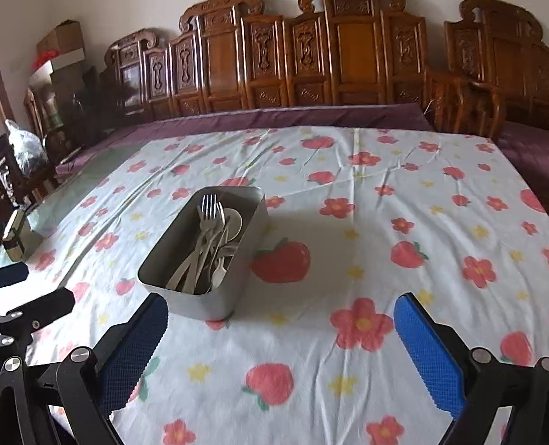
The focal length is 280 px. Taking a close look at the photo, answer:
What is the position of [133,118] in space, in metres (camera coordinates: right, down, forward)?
(-0.963, -0.704, 1.636)

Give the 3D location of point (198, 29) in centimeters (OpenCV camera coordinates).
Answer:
(-43.5, -107.9, 124.8)

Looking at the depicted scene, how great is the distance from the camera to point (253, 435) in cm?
20.2

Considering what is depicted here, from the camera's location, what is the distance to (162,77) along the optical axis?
1446mm

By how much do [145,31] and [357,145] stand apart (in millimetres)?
1602

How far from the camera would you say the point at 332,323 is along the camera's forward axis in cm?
28.8

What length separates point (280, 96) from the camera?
131.5 cm

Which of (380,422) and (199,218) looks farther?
(199,218)

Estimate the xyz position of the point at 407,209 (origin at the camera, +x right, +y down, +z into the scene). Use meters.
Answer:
(0.216, -0.021, 0.416)

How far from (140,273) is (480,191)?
576mm

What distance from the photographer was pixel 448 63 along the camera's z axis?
38.42 inches

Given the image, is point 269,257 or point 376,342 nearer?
point 376,342

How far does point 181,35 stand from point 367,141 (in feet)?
4.43

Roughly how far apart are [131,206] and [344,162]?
46.8 cm

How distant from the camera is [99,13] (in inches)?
50.82

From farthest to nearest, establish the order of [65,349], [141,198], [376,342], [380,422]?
[141,198]
[65,349]
[376,342]
[380,422]

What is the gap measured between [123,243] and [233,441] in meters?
0.39

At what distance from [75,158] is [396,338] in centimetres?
176.9

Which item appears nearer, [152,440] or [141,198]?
[152,440]

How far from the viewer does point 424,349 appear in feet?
0.27

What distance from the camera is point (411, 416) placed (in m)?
0.19

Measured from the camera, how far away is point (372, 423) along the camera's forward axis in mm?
194

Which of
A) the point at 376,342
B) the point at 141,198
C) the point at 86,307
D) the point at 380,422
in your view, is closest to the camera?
the point at 380,422
